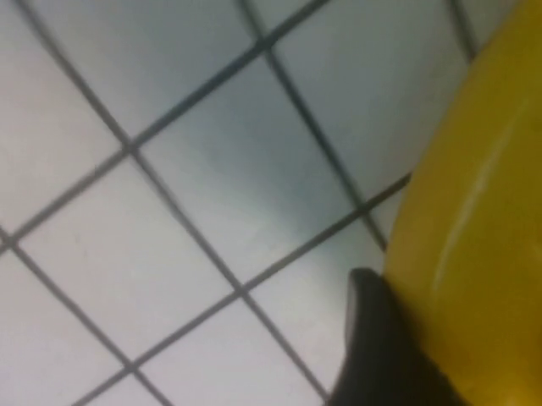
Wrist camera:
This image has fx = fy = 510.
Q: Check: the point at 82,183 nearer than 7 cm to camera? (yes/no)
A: no
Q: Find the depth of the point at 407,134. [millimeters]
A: 135 mm
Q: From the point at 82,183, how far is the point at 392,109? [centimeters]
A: 8.0 cm
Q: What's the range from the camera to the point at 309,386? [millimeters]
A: 159 mm
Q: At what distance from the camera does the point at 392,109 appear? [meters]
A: 0.130 m
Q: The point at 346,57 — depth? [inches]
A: 4.9 in
